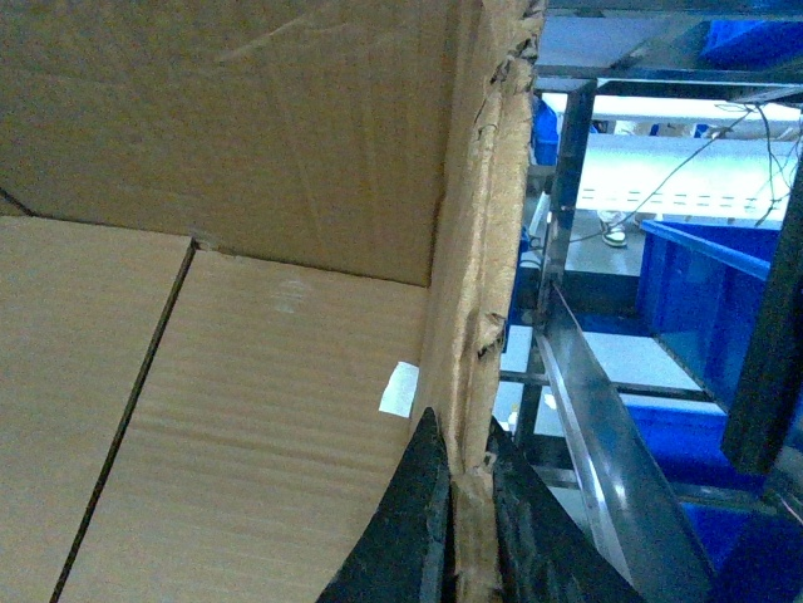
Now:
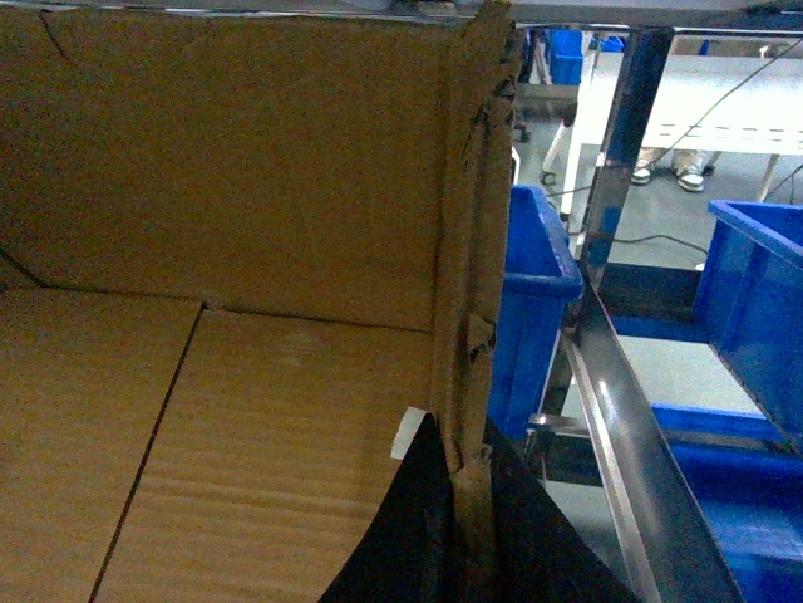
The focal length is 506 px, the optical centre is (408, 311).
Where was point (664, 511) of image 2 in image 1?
[584, 392]
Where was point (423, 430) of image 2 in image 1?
on the gripper
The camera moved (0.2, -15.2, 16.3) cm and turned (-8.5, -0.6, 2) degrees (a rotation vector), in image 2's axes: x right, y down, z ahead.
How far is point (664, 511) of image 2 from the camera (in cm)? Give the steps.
Same point in image 1: (584, 392)
Lens distortion: small
Corrected for the turn = (584, 392) rotated by (8.5, 0.6, -2) degrees = (589, 310)
Shift in y = 310 - 511 = -201 px
Pixels from centre = 310 - 311 = -1 px
Depth = (focal length · move down - pixels from centre · move ahead) / shift = (506 · (-15.2) - (-1) · 16.3) / (-201) = (-7691.2 - (-16.3)) / (-201) = -7674.9 / (-201) = 38.2 cm
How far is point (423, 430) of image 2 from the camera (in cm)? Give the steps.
Same point in image 1: it moves with the camera, so can't triangulate
Estimated depth ≈ 8.1 cm
